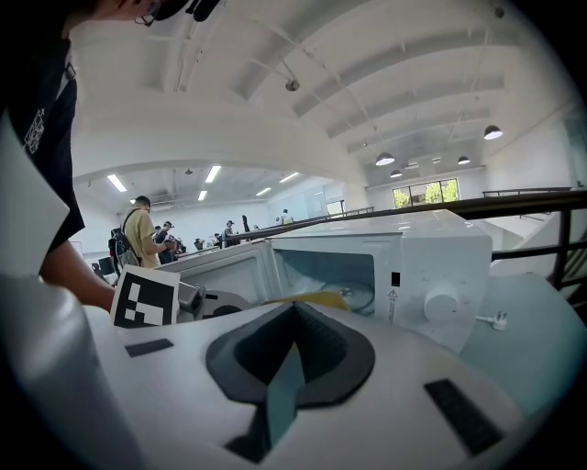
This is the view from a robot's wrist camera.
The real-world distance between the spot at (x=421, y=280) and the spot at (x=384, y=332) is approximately 0.11 metres.
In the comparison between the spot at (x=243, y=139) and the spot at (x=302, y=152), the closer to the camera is the spot at (x=243, y=139).
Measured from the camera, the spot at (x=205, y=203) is 4.78 metres away.
